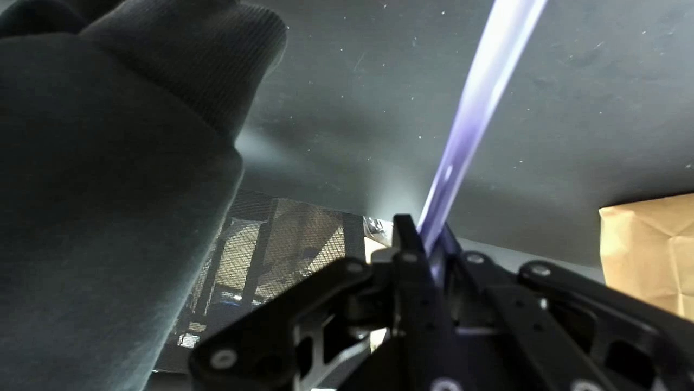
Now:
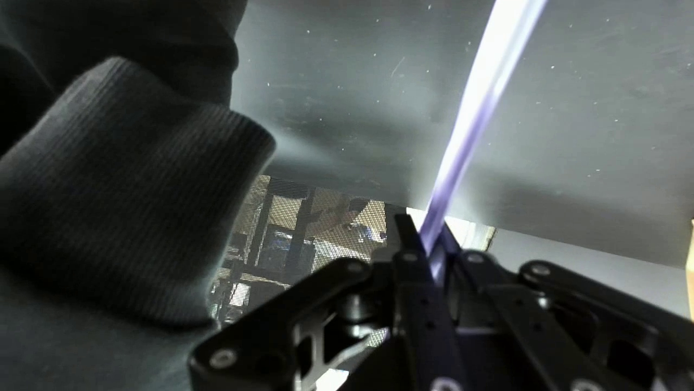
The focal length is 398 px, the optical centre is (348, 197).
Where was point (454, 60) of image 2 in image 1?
[403, 54]
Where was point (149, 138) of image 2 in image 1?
[203, 15]
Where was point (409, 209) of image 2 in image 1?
[366, 219]
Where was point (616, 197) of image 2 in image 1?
[538, 190]
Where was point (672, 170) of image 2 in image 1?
[575, 158]
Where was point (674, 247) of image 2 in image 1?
[591, 245]
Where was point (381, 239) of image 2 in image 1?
[341, 252]
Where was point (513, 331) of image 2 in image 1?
on the gripper
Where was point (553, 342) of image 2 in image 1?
on the gripper
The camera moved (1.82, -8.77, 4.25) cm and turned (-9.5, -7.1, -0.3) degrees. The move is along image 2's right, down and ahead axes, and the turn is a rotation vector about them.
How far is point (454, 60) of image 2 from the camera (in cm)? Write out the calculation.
In image 1: (403, 54)
Lens distortion: small
Corrected for the turn = (403, 54) rotated by (9.5, 7.1, 0.3) degrees = (462, -31)
Shift in y = -31 - 60 = -91 px
Pixels from centre = -31 - 197 = -228 px
Depth = (focal length * move down - pixels from centre * move ahead) / shift = (398 * (-8.77) - (-228) * 4.25) / (-91) = (-3490.46 - (-969)) / (-91) = -2521.46 / (-91) = 27.7 cm
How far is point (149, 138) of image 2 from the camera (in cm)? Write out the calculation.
In image 1: (203, 15)
Lens distortion: small
Corrected for the turn = (203, 15) rotated by (9.5, 7.1, 0.3) degrees = (247, -64)
Shift in y = -64 - 138 = -202 px
Pixels from centre = -64 - 197 = -261 px
Depth = (focal length * move down - pixels from centre * move ahead) / shift = (398 * (-8.77) - (-261) * 4.25) / (-202) = (-3490.46 - (-1109.25)) / (-202) = -2381.21 / (-202) = 11.8 cm
